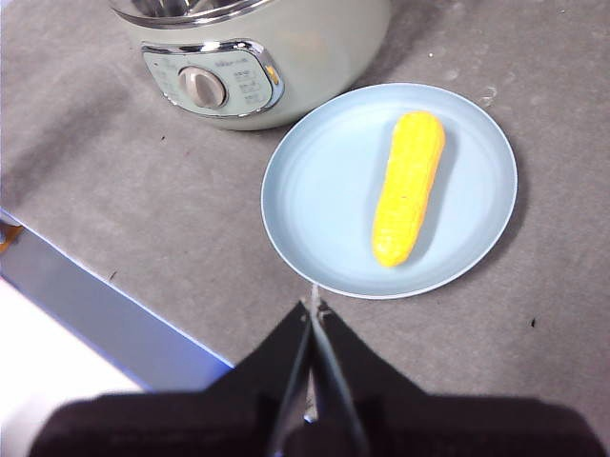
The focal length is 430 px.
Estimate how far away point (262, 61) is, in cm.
33.4
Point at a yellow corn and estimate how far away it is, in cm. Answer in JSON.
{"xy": [417, 138], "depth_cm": 33.2}
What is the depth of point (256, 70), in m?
0.338
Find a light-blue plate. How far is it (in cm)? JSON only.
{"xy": [325, 175], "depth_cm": 38.2}
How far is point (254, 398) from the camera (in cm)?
5.7
